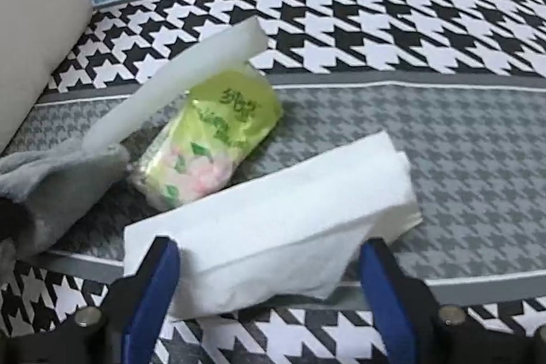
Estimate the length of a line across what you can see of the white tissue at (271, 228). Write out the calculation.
Physical size ≈ 4.1 cm
Endpoints: (253, 180), (295, 293)
Size in pixels = √((295 - 253)² + (293 - 180)²) = 121 px
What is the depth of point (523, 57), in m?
0.180
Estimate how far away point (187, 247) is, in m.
0.122
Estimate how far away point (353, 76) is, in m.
0.189
